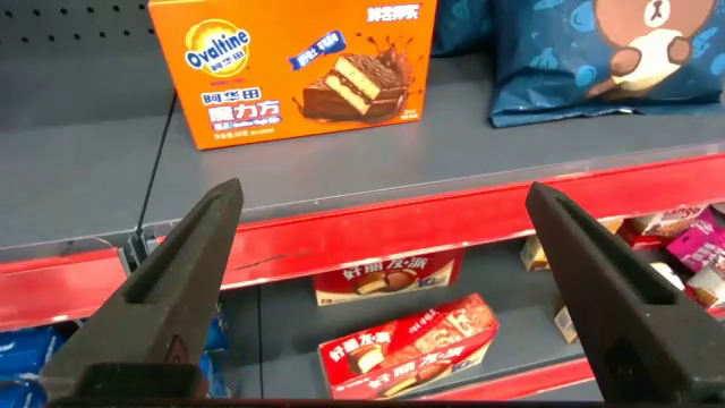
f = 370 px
For pixel column 366, row 305 versus pixel column 628, row 144, closer to the camera is pixel column 628, row 144.
Pixel column 321, row 153 lies at roughly 27.8 cm from the camera.
In this image, the depth of pixel column 290, row 195 is roughly 24.4 cm.
The range from the camera to pixel column 641, row 193 is 28.5 cm.
The range from the camera to pixel column 461, row 160 is 27.4 cm.
